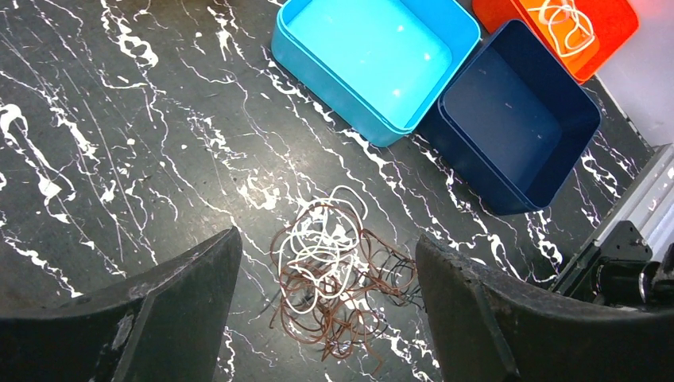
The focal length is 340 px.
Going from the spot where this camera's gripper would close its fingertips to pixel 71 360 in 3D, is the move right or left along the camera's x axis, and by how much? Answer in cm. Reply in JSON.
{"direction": "left", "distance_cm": 4.0}

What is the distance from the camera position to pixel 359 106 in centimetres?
36.1

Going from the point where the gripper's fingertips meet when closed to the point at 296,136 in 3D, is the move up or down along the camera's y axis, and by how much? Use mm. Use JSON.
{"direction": "up", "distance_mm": 82}

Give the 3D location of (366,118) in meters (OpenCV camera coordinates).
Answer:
(0.039, -0.081, 0.372)

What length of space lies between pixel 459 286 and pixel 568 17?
62.8cm

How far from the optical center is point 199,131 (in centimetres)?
35.4

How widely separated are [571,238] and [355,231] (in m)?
0.324

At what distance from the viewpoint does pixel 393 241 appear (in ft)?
1.305

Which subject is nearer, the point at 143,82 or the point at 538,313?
the point at 538,313

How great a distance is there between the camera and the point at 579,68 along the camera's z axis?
521 millimetres

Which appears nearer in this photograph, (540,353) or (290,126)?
(540,353)

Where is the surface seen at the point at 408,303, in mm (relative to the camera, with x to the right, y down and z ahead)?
(89, 125, 392)

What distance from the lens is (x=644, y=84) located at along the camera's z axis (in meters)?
0.535

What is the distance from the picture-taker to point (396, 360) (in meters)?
0.378

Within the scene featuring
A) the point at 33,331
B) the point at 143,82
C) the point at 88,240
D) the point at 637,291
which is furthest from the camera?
the point at 637,291

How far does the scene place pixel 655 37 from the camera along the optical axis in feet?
1.627

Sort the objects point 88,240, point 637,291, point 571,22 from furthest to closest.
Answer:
point 571,22 → point 637,291 → point 88,240

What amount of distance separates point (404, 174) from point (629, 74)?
0.436 metres

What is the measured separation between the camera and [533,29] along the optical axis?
43.9 cm

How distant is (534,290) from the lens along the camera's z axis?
0.082 metres

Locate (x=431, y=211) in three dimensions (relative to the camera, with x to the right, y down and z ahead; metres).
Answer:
(0.122, 0.021, 0.417)

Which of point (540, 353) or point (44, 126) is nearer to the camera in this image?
point (540, 353)

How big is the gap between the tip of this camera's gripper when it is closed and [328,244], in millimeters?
229

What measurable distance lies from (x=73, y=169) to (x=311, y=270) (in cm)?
24.8

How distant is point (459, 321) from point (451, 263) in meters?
0.017

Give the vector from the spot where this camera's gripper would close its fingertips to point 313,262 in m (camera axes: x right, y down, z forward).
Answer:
(-0.016, 0.055, 0.218)

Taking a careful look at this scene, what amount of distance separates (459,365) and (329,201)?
0.288 metres
